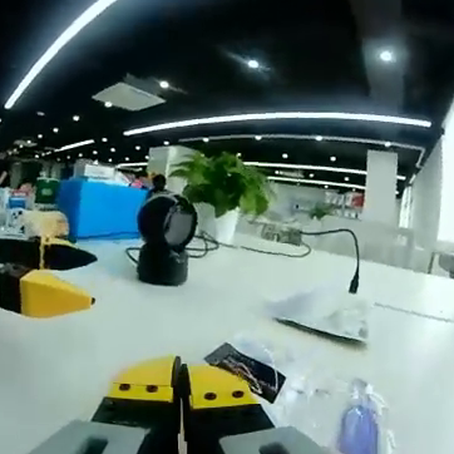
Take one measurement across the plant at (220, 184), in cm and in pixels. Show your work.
Physical size ≈ 20.7 cm
Edges: (220, 154), (220, 216)
Apparent size = 216 − 154 = 62 px
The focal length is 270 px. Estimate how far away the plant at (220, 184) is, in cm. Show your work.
Distance from the camera = focal length × physical size ÷ apparent size = 270 × 20.7 ÷ 62 = 90.1 cm
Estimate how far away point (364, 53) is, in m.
1.97
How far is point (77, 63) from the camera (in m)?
3.07
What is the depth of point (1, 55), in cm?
243.4
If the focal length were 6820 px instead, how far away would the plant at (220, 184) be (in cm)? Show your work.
Distance from the camera = focal length × physical size ÷ apparent size = 6820 × 20.7 ÷ 62 = 2277.0 cm
